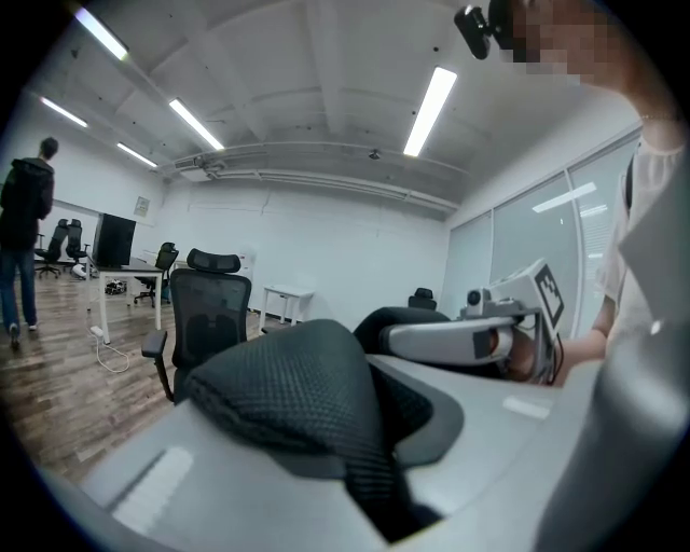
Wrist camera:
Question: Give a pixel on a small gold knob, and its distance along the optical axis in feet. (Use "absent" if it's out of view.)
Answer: absent

Question: what depth is the surface at (284, 193) at
Answer in feet. Just the number.
Answer: 10.4

Question: Depth-wise, which is further back, the chair located at (209, 314) or the surface at (377, 254)? (Use "absent" if it's out of view.)
Answer: surface at (377, 254)

